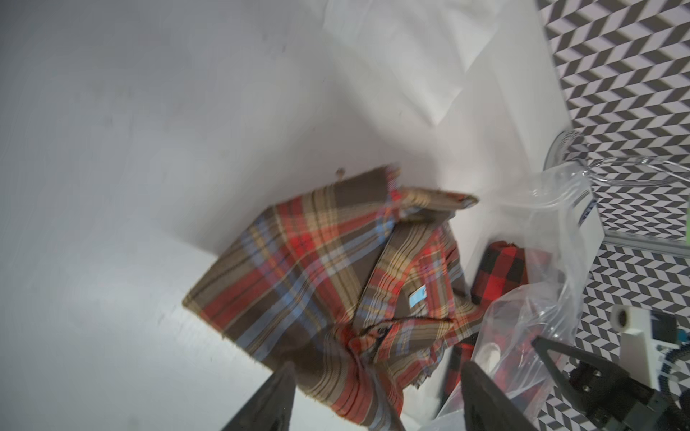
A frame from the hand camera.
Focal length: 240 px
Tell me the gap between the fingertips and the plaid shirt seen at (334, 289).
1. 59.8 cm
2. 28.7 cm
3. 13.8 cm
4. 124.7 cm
3.
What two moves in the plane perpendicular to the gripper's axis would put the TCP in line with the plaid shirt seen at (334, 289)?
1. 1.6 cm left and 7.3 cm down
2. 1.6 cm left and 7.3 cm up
1.
